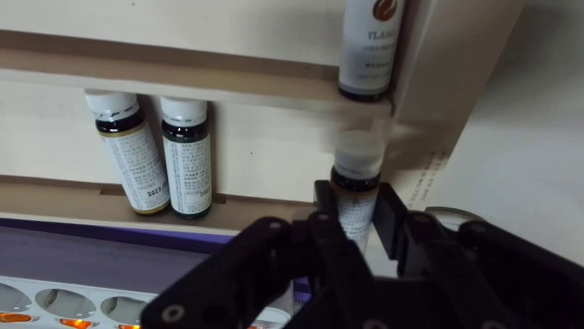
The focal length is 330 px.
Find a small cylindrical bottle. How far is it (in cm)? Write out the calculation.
Position in the image: (356, 176)
Edge pixels: (331, 185), (377, 194)
Apparent size = √((377 − 331)² + (194 − 185)²) = 47 px
Physical size ≈ 2.1 cm
Distance from the camera = focal length × physical size / apparent size = 330 × 2.1 / 47 = 14.7 cm
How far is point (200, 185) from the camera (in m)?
0.19
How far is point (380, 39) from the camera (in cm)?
13.9
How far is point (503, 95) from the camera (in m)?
0.18
